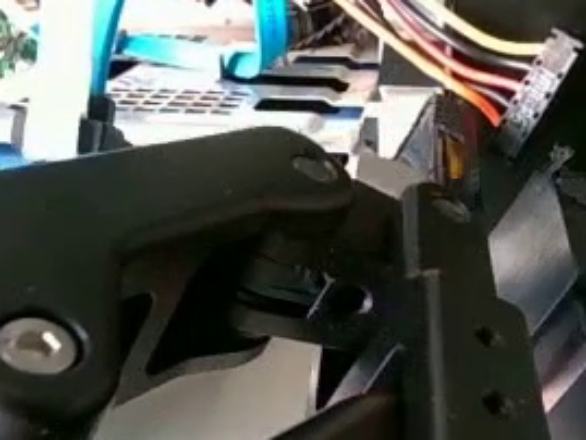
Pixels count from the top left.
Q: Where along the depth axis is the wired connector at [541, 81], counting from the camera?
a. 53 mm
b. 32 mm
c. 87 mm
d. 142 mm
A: d
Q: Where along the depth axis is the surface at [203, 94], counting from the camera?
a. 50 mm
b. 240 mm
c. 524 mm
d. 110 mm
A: b
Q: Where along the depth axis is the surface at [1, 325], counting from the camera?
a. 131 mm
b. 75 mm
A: b
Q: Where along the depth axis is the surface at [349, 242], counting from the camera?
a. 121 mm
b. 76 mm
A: a
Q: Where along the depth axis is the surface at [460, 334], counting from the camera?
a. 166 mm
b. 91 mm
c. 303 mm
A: b
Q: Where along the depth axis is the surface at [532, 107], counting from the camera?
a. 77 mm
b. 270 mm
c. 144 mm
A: c
